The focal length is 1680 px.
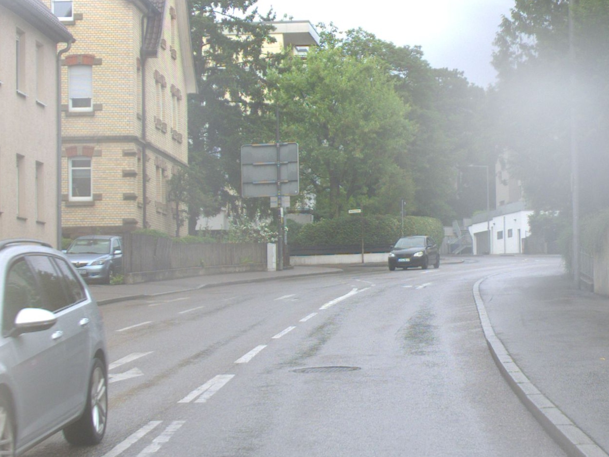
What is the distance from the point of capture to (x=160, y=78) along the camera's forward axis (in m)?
59.0

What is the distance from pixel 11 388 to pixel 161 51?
4979 centimetres

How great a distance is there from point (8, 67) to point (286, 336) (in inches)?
676

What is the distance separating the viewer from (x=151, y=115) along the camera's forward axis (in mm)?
57392

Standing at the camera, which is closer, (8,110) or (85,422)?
(85,422)

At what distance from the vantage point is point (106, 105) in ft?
188

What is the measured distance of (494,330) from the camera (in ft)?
80.4

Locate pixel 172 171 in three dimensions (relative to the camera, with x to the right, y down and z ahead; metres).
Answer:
(-4.80, -2.06, 61.44)

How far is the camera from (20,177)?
1556 inches

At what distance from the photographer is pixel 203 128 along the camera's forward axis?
78697mm

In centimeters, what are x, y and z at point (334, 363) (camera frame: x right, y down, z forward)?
(35, 152, 1917)

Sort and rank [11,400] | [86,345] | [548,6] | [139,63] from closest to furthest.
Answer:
[11,400], [86,345], [548,6], [139,63]

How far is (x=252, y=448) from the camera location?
11.7m

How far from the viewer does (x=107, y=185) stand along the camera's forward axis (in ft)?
187

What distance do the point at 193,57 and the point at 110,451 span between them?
5467 cm

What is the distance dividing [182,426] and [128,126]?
1744 inches

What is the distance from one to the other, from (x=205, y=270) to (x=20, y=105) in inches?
711

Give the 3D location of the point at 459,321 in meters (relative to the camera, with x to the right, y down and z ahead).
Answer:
(2.52, 1.49, 27.27)

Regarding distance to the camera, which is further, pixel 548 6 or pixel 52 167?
pixel 548 6

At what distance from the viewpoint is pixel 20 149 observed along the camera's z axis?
39.5 metres

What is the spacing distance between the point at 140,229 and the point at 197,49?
1257 centimetres

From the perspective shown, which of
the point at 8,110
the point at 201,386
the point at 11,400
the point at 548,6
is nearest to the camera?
the point at 11,400

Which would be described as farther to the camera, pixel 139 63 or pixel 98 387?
pixel 139 63
